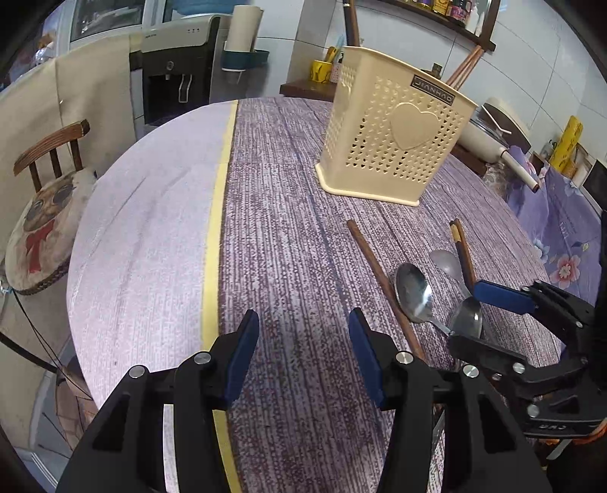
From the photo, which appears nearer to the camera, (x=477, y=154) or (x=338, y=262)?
(x=338, y=262)

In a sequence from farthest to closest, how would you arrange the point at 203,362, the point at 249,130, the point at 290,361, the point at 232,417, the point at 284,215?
the point at 249,130 > the point at 284,215 > the point at 290,361 > the point at 232,417 > the point at 203,362

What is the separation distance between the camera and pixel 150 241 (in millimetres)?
157

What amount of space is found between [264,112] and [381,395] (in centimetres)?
45.7

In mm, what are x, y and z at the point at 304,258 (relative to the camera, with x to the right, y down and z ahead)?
(0, 3, 179)

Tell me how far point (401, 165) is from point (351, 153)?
0.195 feet

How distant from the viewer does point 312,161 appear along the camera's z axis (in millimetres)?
277

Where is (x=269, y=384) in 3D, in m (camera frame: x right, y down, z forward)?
(-0.019, 0.073, 0.116)

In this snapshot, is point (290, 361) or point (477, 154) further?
point (477, 154)

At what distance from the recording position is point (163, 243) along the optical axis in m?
0.158

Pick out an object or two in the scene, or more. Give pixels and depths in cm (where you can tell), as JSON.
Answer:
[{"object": "dog-print cushion", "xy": [41, 228]}, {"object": "steel spoon", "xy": [413, 296], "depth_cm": 15.9}, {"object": "wooden chair", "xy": [49, 151]}, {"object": "cream perforated utensil holder", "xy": [394, 132], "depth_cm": 18.5}, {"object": "round desk", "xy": [152, 228], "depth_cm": 16.4}, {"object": "loose brown chopstick", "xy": [379, 280], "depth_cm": 17.8}]

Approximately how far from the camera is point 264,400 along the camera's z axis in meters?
0.109

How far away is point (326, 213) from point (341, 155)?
59 millimetres

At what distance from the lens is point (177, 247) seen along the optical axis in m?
0.159

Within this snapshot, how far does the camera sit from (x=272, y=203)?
0.690 ft

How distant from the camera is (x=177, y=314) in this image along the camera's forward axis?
0.421ft

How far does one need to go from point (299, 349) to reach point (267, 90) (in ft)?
3.027

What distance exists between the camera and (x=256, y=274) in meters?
0.160
